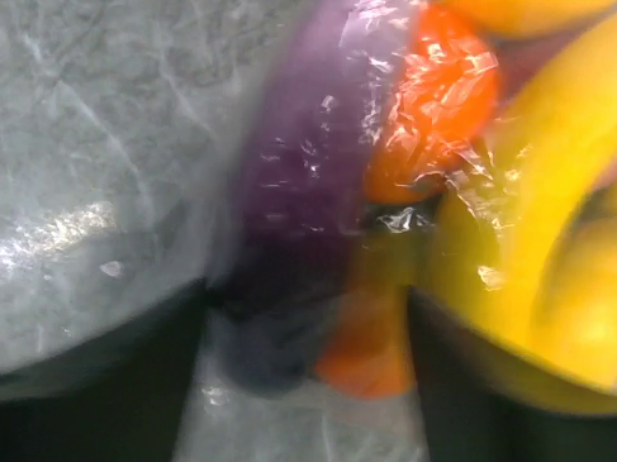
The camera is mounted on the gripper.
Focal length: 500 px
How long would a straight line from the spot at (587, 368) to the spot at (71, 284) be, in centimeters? Approximately 19.7 cm
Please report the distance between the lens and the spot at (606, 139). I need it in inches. Approximately 5.6 in
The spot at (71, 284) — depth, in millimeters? Approximately 196 mm
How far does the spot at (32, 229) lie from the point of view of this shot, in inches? Approximately 7.5 in
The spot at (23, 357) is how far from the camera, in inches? Approximately 7.6 in
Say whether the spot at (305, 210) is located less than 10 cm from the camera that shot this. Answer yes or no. No
